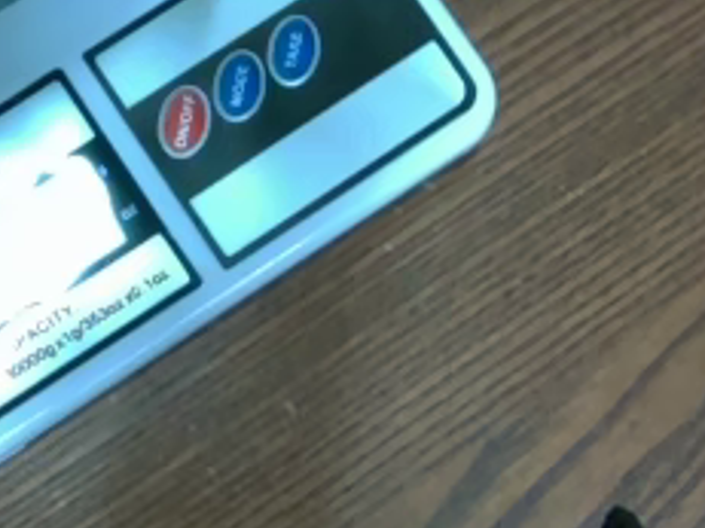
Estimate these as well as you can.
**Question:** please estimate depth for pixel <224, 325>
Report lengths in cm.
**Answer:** 22.2 centimeters.

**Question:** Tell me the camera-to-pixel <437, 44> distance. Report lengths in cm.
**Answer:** 22.5 centimeters.

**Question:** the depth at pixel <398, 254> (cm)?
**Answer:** 23.2 centimeters.

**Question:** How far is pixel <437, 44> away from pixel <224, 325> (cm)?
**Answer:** 7.7 centimeters.

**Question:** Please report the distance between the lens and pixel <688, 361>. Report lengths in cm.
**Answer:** 23.9 centimeters.

